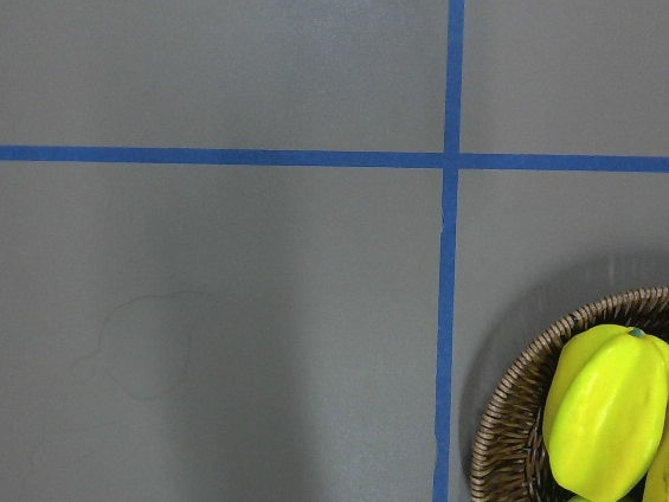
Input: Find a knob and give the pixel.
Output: I can't see the knob here.
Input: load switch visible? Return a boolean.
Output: False
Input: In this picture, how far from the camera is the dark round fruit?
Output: I can't find the dark round fruit in this picture.
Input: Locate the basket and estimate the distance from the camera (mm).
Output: (x=501, y=452), 329 mm
